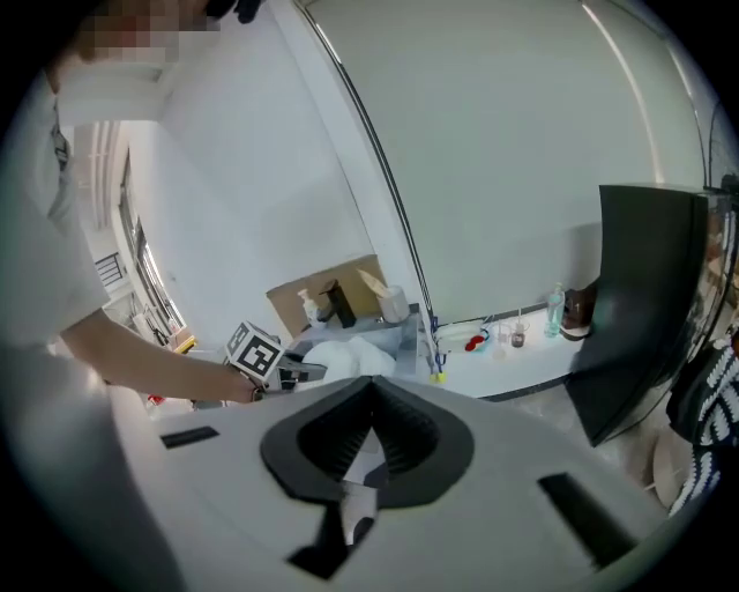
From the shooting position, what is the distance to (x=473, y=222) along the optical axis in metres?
0.655

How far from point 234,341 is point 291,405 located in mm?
269

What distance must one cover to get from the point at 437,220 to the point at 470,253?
0.215 metres

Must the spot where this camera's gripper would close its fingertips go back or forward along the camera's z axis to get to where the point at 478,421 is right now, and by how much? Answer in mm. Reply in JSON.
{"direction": "back", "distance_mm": 55}

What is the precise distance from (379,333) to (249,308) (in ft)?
2.771

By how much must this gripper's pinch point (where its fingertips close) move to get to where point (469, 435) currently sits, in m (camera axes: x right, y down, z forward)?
(0.041, -0.004, -0.061)

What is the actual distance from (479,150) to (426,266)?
21.82 inches

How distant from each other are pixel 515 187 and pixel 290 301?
111.7 centimetres

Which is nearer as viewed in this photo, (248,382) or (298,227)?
(248,382)

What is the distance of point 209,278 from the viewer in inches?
36.79

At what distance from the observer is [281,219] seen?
63.9 centimetres

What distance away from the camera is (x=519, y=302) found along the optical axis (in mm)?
742

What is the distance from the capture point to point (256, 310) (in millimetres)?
913

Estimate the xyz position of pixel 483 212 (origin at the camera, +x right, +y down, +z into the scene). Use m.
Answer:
(0.474, -0.337, 0.625)

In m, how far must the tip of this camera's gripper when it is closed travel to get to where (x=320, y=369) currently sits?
0.260

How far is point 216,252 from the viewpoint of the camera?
0.818 metres

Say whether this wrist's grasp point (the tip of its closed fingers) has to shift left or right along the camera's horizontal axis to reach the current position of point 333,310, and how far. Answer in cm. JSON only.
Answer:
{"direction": "left", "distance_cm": 11.2}

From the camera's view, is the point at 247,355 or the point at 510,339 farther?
the point at 510,339

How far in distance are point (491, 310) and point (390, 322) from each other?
0.628 metres

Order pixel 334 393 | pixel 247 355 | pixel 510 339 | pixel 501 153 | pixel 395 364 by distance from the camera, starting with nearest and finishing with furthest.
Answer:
pixel 334 393, pixel 247 355, pixel 395 364, pixel 501 153, pixel 510 339

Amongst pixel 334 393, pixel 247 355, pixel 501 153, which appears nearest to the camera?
pixel 334 393

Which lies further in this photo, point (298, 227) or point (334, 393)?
point (298, 227)

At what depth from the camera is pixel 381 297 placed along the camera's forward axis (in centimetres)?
52.3

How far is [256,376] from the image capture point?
0.238 m

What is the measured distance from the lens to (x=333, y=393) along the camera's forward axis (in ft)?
0.264

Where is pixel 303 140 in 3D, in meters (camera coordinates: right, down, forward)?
(-0.246, -0.549, 0.490)

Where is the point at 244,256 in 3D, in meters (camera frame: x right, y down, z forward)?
(-0.651, -0.184, 0.770)
